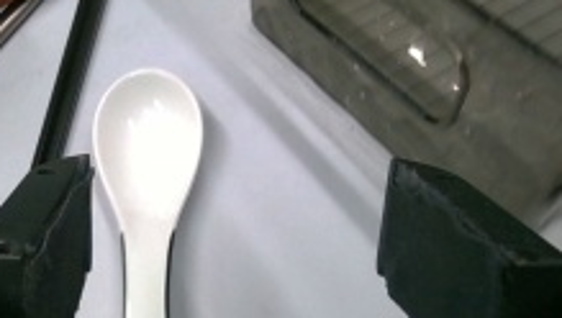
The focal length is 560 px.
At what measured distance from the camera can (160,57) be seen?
25.3 centimetres

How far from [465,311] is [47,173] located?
0.067 meters

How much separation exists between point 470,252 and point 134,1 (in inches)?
9.45

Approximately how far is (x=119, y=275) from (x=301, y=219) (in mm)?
67

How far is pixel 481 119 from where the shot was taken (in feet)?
0.566

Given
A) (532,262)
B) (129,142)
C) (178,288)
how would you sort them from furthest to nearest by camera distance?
1. (129,142)
2. (178,288)
3. (532,262)

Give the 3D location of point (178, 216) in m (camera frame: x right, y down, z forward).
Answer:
(-0.038, 0.021, 0.202)

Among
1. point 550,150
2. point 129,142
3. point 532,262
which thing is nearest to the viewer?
point 532,262

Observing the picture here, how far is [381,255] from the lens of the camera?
0.373 ft

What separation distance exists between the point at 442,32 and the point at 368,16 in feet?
0.325

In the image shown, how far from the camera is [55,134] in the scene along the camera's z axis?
0.220 m

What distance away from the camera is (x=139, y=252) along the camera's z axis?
0.177 m

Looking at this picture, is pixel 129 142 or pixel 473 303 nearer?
pixel 473 303

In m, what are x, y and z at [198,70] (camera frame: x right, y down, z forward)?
(-0.037, -0.040, 0.247)

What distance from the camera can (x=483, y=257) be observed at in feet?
0.257

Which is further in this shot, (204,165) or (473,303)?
(204,165)

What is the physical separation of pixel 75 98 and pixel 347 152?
11.7 centimetres

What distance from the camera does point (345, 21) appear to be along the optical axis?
0.256 meters

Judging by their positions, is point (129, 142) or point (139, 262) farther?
point (129, 142)

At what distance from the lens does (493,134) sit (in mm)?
172

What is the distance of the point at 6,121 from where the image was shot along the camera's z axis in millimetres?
229

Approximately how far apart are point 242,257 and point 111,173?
0.189 feet

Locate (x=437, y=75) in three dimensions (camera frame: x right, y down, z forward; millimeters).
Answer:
(59, -32, 229)
